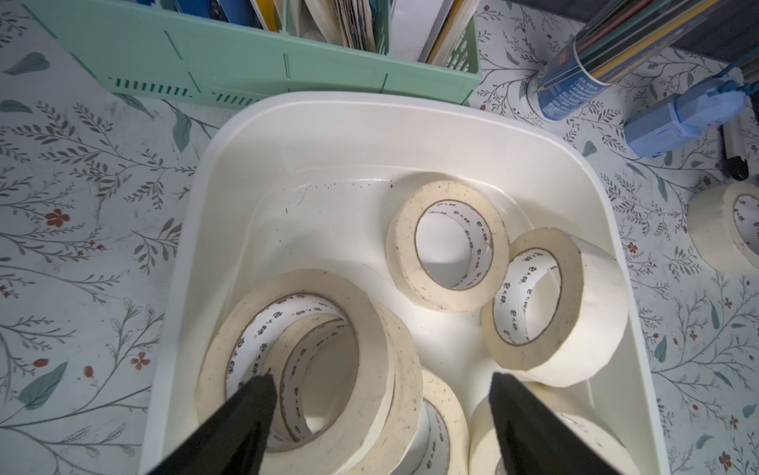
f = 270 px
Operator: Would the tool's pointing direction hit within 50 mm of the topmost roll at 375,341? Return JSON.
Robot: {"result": true}
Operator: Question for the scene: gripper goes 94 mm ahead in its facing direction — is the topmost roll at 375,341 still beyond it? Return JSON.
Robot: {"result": false}
